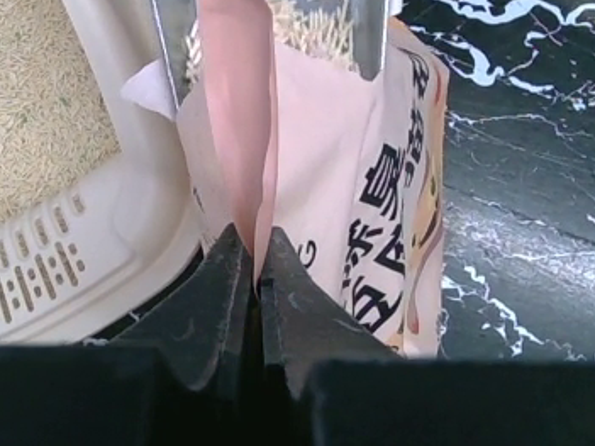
Q: Quick one: depth of the spot at pixel x=409, y=105, in cm?
A: 21.1 cm
Q: Quick one: depth of the spot at pixel x=582, y=189, in cm?
A: 39.6 cm
Q: Quick one: depth of the spot at pixel x=73, y=172, in cm?
A: 41.8 cm
